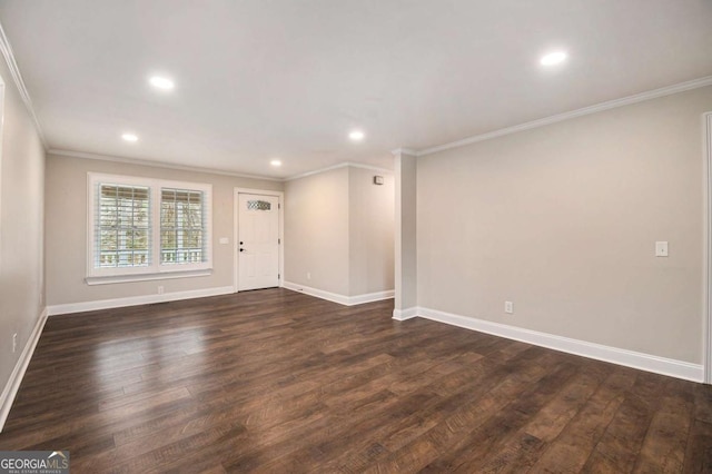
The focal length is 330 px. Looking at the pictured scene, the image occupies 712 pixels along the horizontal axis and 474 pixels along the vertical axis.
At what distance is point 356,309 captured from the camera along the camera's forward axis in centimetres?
531

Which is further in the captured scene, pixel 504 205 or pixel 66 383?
pixel 504 205

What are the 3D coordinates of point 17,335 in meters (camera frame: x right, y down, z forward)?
(-2.80, 0.81, 2.72)

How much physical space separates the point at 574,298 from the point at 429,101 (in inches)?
97.8

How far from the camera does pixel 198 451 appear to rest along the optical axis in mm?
1880

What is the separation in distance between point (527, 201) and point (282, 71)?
2945mm

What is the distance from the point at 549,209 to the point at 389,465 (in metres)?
3.05

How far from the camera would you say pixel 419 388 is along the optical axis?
8.71ft

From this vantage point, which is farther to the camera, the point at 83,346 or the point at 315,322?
the point at 315,322

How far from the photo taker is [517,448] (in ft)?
6.31

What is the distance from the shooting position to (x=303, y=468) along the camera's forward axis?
5.73 feet

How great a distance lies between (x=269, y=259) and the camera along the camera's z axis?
23.9 feet

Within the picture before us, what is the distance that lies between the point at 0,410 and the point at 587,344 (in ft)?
15.7

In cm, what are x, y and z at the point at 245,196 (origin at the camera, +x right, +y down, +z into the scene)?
(-232, -85, 689)

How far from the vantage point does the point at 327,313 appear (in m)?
5.11

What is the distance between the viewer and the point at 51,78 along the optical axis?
2662mm

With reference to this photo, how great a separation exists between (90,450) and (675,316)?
14.5ft

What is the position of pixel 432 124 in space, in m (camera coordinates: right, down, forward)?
(0.87, -1.28, 3.74)

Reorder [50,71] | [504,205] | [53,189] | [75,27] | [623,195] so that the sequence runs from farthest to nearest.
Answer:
[53,189], [504,205], [623,195], [50,71], [75,27]

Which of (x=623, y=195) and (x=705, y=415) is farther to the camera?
(x=623, y=195)

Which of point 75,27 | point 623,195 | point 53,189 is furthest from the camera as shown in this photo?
point 53,189

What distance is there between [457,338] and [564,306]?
3.88 feet

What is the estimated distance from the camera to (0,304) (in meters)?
2.17
